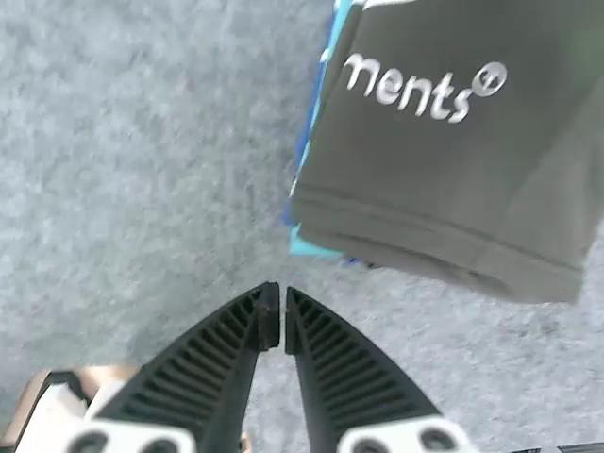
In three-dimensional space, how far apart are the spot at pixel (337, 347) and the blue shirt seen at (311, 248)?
I get 11.6cm.
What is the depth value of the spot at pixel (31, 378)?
Roughly 25.7cm from the viewpoint.
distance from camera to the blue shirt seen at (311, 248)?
Close to 21.9cm.
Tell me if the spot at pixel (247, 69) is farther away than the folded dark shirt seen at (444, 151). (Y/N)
Y
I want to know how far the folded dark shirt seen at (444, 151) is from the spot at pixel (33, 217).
About 21.7cm apart.
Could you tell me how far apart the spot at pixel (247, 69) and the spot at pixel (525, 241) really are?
It's about 16.2cm.
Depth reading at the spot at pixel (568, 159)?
Roughly 19.1cm from the viewpoint.
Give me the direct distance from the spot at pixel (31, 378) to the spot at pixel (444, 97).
Somewhere around 28.0cm.
